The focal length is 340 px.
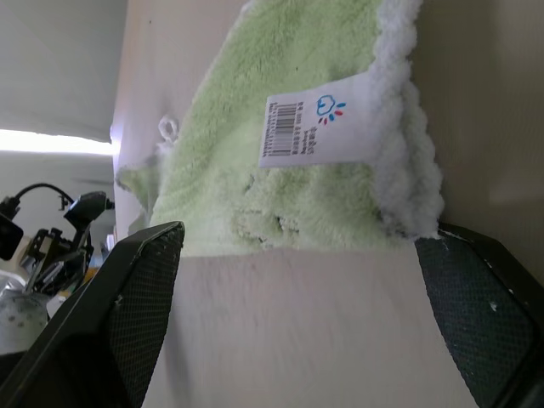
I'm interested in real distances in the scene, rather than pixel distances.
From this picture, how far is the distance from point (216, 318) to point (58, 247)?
0.751ft

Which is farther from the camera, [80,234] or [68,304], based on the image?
[80,234]

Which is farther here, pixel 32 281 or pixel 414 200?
pixel 32 281

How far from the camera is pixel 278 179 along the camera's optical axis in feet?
0.39

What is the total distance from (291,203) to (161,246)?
0.05 m

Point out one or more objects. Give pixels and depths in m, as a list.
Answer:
- white printed label [319, 127]: 0.104 m

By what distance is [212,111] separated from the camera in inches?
6.72

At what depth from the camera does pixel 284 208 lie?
4.54 inches

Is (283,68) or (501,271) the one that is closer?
(501,271)

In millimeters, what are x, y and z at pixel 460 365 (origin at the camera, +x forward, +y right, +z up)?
(75, 44, -37)

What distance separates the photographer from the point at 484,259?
68mm

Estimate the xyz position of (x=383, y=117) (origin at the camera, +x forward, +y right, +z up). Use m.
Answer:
(0.086, 0.030, 0.022)

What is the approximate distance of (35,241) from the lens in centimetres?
35.0

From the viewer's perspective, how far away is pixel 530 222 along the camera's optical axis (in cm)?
8.1

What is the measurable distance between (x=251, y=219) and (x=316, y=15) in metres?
0.08

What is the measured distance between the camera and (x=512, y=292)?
0.06 meters

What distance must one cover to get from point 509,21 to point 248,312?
0.565ft

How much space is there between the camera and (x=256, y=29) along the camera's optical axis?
0.472 ft
